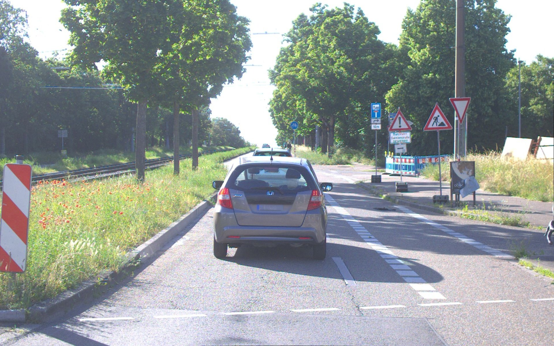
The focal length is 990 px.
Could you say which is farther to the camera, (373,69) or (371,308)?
(373,69)

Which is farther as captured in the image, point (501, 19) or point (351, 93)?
point (351, 93)

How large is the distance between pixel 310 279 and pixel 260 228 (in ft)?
4.19

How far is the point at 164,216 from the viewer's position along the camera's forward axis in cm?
1835

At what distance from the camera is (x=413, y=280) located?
1277 cm

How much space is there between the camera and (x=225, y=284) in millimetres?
11900

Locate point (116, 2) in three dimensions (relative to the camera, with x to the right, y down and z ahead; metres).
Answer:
(-4.12, -4.31, 25.68)

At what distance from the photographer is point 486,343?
27.8 ft

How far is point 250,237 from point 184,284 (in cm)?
185

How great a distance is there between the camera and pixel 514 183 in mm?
32175

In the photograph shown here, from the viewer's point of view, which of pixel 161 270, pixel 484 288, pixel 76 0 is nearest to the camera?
pixel 484 288

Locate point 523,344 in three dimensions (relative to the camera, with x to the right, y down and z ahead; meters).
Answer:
(2.14, 1.50, 8.54)

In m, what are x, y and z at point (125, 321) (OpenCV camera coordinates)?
(-1.41, 1.42, 9.31)

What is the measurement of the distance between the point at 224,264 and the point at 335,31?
59.0 meters

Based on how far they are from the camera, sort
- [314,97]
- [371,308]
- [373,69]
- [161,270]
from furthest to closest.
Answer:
[373,69] → [314,97] → [161,270] → [371,308]

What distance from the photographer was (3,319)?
8.73 meters

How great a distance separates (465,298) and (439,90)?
53.9 m

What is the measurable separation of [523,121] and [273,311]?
5756cm

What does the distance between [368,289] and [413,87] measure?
179 ft

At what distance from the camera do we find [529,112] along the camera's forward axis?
242 feet

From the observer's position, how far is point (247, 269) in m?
13.6

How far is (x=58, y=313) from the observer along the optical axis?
9.01 m

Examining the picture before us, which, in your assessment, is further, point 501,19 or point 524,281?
point 501,19
